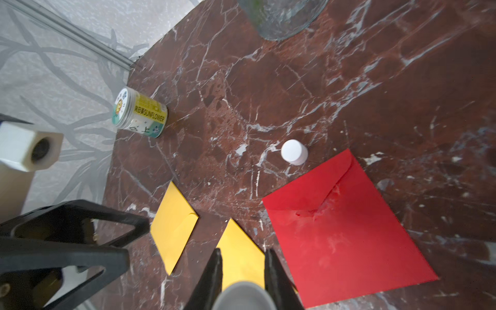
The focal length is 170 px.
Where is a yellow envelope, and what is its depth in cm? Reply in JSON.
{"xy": [174, 221], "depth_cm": 31.7}
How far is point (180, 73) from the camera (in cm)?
41.5
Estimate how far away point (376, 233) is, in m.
0.151
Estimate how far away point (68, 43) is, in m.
0.561
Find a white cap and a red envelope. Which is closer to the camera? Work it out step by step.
White cap: at (293, 151), depth ≈ 19.0 cm
Red envelope: at (352, 254), depth ≈ 15.8 cm
Depths: 15.8 < 19.0
Answer: red envelope
